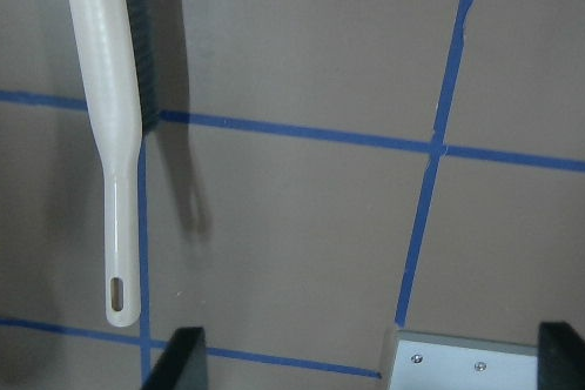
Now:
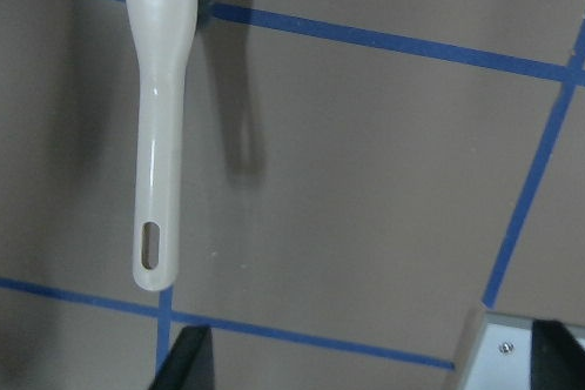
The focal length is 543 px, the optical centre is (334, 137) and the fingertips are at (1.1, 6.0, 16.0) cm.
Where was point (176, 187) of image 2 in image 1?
[134, 251]
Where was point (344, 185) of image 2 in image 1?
[274, 237]
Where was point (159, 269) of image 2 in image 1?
[124, 311]
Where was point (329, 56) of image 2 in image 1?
[251, 143]
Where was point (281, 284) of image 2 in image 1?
[234, 315]
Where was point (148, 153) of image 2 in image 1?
[112, 228]
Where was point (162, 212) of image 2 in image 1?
[124, 269]
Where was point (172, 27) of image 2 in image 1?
[123, 140]
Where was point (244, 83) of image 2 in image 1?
[190, 166]
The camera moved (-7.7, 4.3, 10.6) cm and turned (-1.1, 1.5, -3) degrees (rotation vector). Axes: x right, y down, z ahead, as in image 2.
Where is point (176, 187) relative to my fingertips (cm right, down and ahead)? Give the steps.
In image 1: (134, 251)
Lens distortion: small
Corrected for the turn = (134, 251) rotated by (1.1, -1.5, 3) degrees = (113, 230)
Shift in x = 113 - 176 = -63 px
Pixels from centre = 113 - 334 = -221 px
Depth = (focal length * move right - pixels from centre * move ahead) / shift = (543 * (-7.7) - (-221) * 10.6) / (-63) = (-4181.1 - (-2342.6)) / (-63) = -1838.5 / (-63) = 29.2 cm
Right of the camera = (x - centre x) * depth / focal length = (176 - 334) * 29.2 / 543 = -8.5 cm
Down from the camera = (y - centre y) * depth / focal length = (187 - 137) * 29.2 / 543 = 2.7 cm
From the fingertips = (right, down, depth) - fingertips = (-8.5, 2.7, 29.2) - (1.1, 6.0, 16.0) = (-9.6, -3.3, 13.2) cm
Is that point where the fingertips would close? no
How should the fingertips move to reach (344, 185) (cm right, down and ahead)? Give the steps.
In image 1: (274, 237)
Lens distortion: small
Corrected for the turn = (274, 237) rotated by (1.1, -1.5, 3) degrees = (255, 223)
Shift in x = 255 - 344 = -89 px
Pixels from centre = 255 - 334 = -79 px
Depth = (focal length * move right - pixels from centre * move ahead) / shift = (543 * (-7.7) - (-79) * 10.6) / (-89) = (-4181.1 - (-837.4)) / (-89) = -3343.7 / (-89) = 37.6 cm
Right of the camera = (x - centre x) * depth / focal length = (344 - 334) * 37.6 / 543 = 0.7 cm
Down from the camera = (y - centre y) * depth / focal length = (185 - 137) * 37.6 / 543 = 3.3 cm
From the fingertips = (right, down, depth) - fingertips = (0.7, 3.3, 37.6) - (1.1, 6.0, 16.0) = (-0.4, -2.7, 21.6) cm
Is that point where the fingertips would close? no
